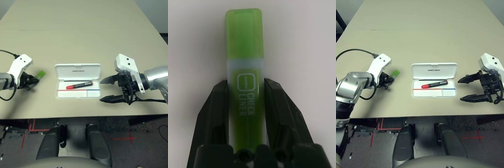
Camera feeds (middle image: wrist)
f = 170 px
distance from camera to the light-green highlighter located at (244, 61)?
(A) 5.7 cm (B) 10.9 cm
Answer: (B)
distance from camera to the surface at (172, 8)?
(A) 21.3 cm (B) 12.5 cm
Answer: (B)
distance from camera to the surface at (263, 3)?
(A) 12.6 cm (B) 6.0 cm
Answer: (A)
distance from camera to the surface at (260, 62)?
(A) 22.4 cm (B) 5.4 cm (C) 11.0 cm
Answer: (C)
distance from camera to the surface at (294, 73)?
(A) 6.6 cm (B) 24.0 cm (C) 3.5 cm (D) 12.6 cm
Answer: (D)
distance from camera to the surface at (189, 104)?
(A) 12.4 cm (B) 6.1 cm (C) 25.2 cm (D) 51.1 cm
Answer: (A)
